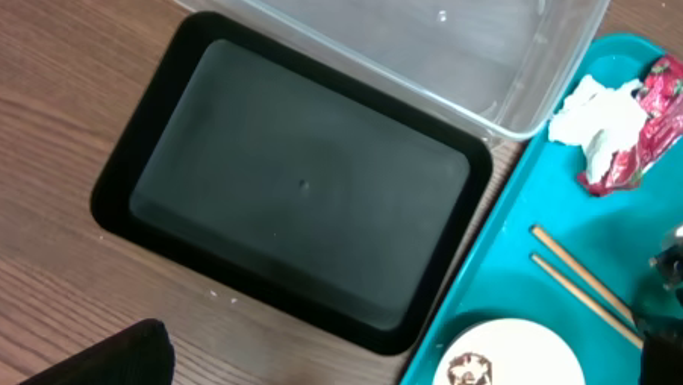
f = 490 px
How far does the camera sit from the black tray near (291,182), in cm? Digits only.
41.3
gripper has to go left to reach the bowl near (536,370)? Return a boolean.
false
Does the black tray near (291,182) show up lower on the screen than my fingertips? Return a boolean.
false
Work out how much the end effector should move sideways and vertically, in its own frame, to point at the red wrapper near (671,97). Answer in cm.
22.6 to the right, 5.4 down
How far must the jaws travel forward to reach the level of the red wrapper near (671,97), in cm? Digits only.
33.8
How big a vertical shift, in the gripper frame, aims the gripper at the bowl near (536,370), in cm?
24.7 down
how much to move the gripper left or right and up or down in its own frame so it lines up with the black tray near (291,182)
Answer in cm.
9.8 to the left, 11.6 down
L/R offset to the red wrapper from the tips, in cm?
22.6 to the right
